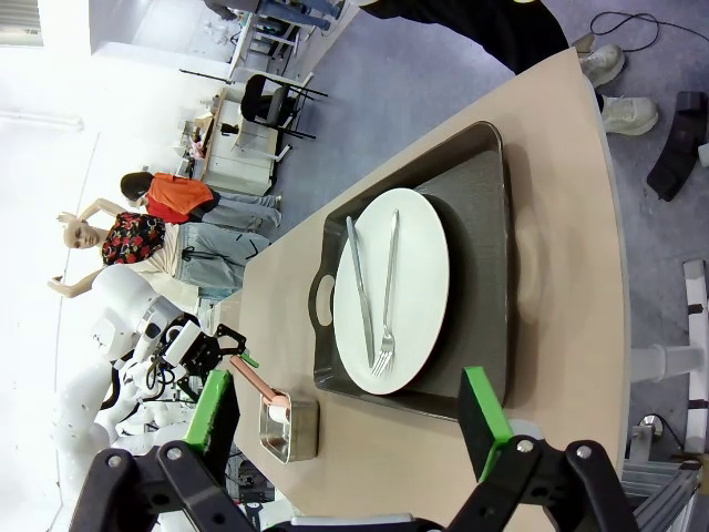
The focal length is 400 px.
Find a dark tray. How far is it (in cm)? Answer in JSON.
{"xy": [461, 176], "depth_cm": 43.7}
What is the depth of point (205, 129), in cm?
393.0
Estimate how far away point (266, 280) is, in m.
1.065
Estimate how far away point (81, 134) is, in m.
3.940
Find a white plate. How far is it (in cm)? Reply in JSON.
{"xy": [422, 272], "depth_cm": 44.9}
